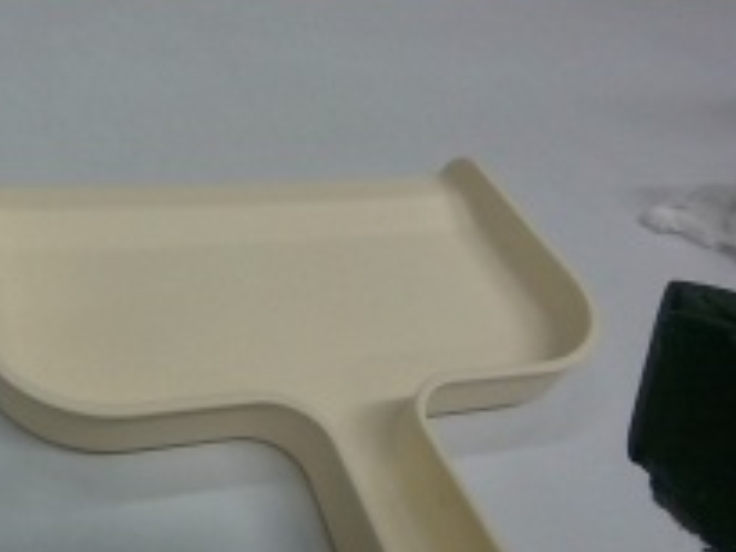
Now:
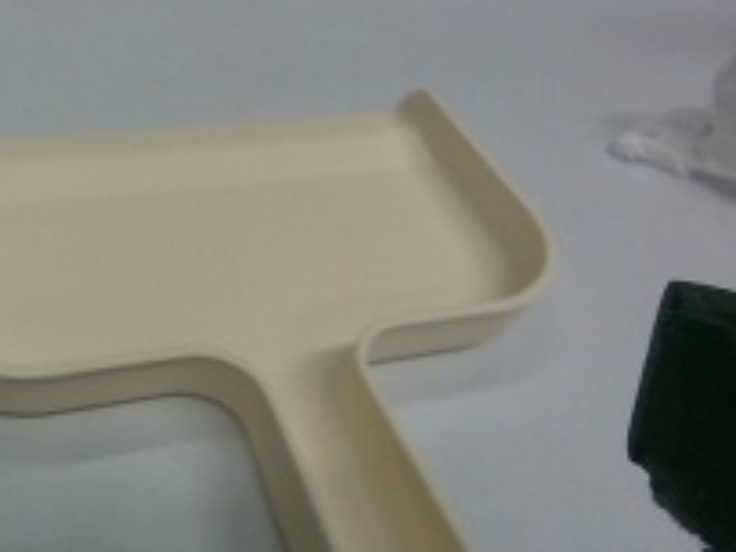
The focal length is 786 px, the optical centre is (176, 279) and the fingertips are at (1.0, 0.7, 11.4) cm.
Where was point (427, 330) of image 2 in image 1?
[480, 386]
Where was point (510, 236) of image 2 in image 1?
[553, 300]
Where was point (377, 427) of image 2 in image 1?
[436, 476]
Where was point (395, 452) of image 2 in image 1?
[454, 501]
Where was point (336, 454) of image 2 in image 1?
[397, 501]
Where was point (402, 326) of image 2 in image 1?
[457, 382]
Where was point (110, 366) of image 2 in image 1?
[185, 408]
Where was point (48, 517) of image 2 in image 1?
[121, 551]
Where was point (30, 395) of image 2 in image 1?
[107, 433]
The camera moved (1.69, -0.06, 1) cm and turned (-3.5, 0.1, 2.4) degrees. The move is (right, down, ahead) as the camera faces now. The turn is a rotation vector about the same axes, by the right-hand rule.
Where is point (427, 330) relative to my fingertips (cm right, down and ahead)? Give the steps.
In image 1: (480, 386)
Lens distortion: small
Corrected for the turn = (480, 386) rotated by (3.5, -0.1, -2.4) degrees = (480, 325)
Parallax in x = 480 - 427 = 53 px
Pixels from centre = 480 - 176 = 304 px
Depth = (focal length · move right - pixels from centre · move ahead) / parallax = (786 · 1.69 - 304 · 1) / 53 = (1328.34 - 304) / 53 = 1024.34 / 53 = 19.3 cm
Right of the camera = (x - centre x) · depth / focal length = (427 - 176) · 19.3 / 786 = 6.2 cm
Down from the camera = (y - centre y) · depth / focal length = (330 - 279) · 19.3 / 786 = 1.3 cm
From the fingertips = (right, down, depth) - fingertips = (6.2, 1.3, 19.3) - (1.0, 0.7, 11.4) = (5.2, 0.6, 7.9) cm
Between the fingers? no
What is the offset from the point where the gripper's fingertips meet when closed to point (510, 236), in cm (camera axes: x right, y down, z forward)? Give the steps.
In image 1: (553, 300)
Lens distortion: small
Corrected for the turn = (553, 300) rotated by (3.5, -0.1, -2.4) degrees = (551, 236)
Parallax in x = 551 - 510 = 41 px
Pixels from centre = 551 - 176 = 375 px
Depth = (focal length · move right - pixels from centre · move ahead) / parallax = (786 · 1.69 - 375 · 1) / 41 = (1328.34 - 375) / 41 = 953.34 / 41 = 23.3 cm
Right of the camera = (x - centre x) · depth / focal length = (510 - 176) · 23.3 / 786 = 9.9 cm
Down from the camera = (y - centre y) · depth / focal length = (236 - 279) · 23.3 / 786 = -1.3 cm
From the fingertips = (right, down, depth) - fingertips = (9.9, -1.3, 23.3) - (1.0, 0.7, 11.4) = (8.9, -2.0, 11.9) cm
Between the fingers? no
